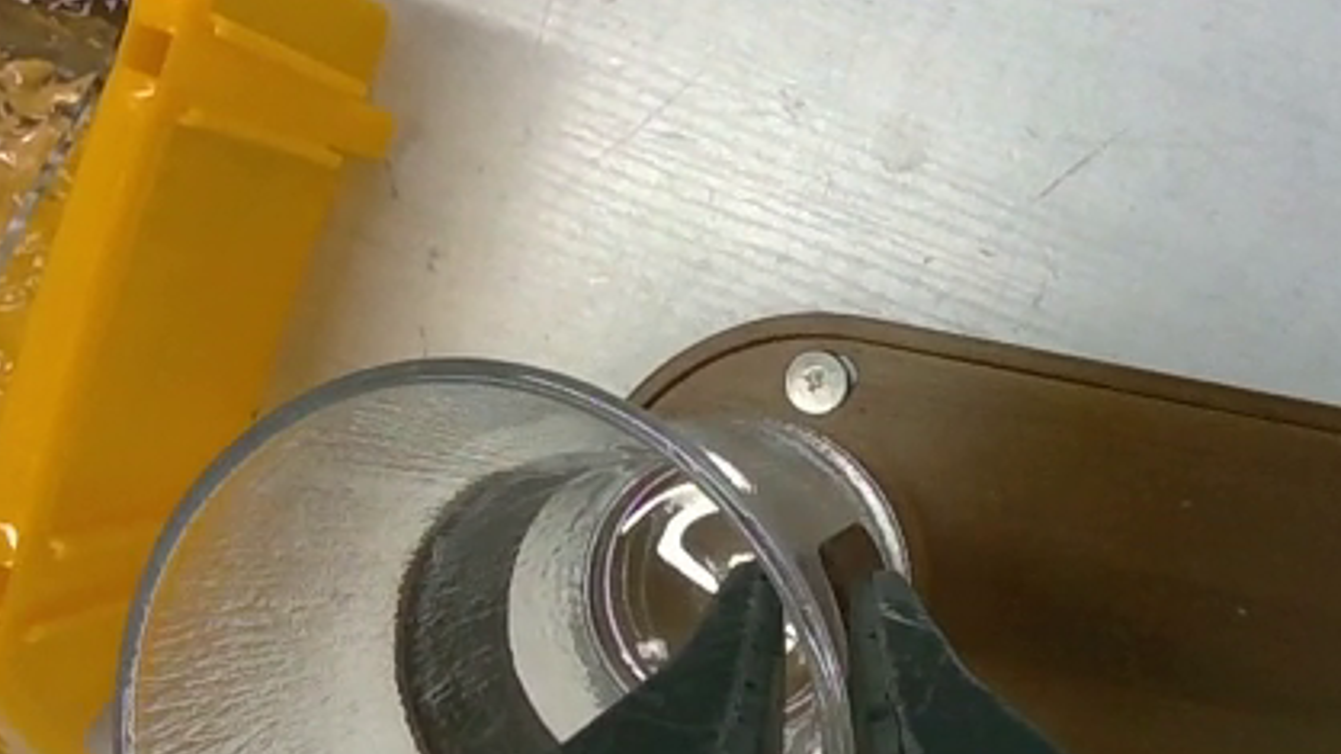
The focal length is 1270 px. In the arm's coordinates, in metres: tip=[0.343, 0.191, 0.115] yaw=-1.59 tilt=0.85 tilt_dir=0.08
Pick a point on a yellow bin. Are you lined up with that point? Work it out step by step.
Yellow bin: pixel (229, 123)
Going straight down, the gripper lands at: (873, 535)
Error right in the image ≈ -0.104 m
Error up in the image ≈ 0.071 m
Image right, in the arm's axes = (cos(yaw), sin(yaw)) = (cos(-1.59), sin(-1.59)) = (-0.019, -1.000)
Image up, in the arm's axes = (-sin(yaw), cos(yaw)) = (1.000, -0.019)
Move = error right * image right + error up * image up = -0.104 * (-0.019, -1.000) + 0.071 * (1.000, -0.019) = (0.073, 0.103) m
Target = tip + move = (0.343, 0.191) + (0.073, 0.103) = (0.416, 0.294) m
Distance to move = sqrt(0.073^2 + 0.103^2) = 0.126 m
Lined up (within 0.02 m)? 0.126 >= 0.02, so no
